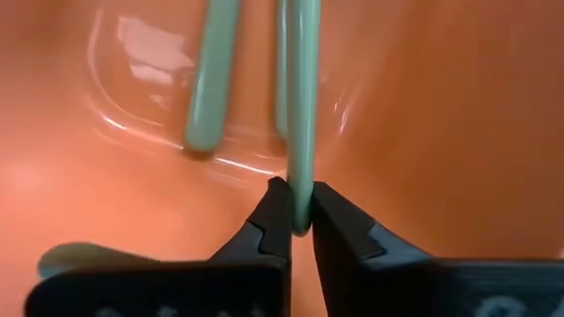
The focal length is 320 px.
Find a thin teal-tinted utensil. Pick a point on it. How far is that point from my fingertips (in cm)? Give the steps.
Where the fingertips would meet: at (308, 193), depth ~ 10.9 cm
Thin teal-tinted utensil: at (208, 100), depth ~ 17.7 cm
Ahead = object depth - fingertip depth = 17.7 - 10.9 = 6.8 cm
Right of the fingertips ~ -4.8 cm
Down from the fingertips ~ -3.9 cm
Total distance = sqrt(ahead**2 + right**2 + down**2) = sqrt(6.8**2 + (-4.8)**2 + (-3.9)**2) = 9.2 cm
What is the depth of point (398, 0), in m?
0.167
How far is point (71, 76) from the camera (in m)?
0.169
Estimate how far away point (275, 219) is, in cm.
7.6
